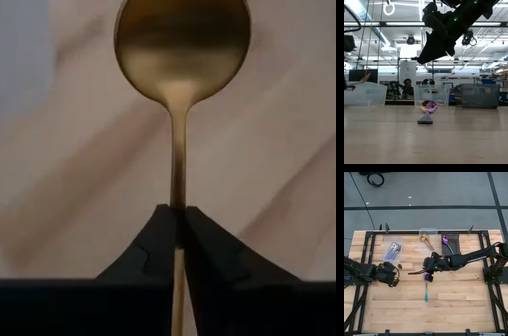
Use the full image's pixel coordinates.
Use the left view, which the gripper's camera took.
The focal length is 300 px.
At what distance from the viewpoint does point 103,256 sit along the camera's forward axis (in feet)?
0.491

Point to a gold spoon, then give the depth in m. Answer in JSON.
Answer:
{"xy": [179, 47], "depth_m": 0.104}

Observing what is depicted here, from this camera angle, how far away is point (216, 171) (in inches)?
6.61

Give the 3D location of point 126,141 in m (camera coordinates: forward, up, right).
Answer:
(0.163, 0.014, -0.023)

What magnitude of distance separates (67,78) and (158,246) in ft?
0.414

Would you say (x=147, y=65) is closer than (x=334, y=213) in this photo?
Yes

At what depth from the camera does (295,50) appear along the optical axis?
0.192 m

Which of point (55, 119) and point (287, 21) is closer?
point (55, 119)

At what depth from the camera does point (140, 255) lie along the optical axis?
0.224 feet

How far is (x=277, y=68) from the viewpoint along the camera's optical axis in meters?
0.187

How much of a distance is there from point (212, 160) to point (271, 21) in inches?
3.93

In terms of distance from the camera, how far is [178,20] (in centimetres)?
10.2

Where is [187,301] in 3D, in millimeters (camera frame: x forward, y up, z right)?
(152, -67, 9)

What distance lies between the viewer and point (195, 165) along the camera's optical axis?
167 mm

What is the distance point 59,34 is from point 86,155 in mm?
72

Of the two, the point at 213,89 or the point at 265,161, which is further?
the point at 265,161

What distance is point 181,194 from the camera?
10.3 cm

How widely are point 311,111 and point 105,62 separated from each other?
125 millimetres
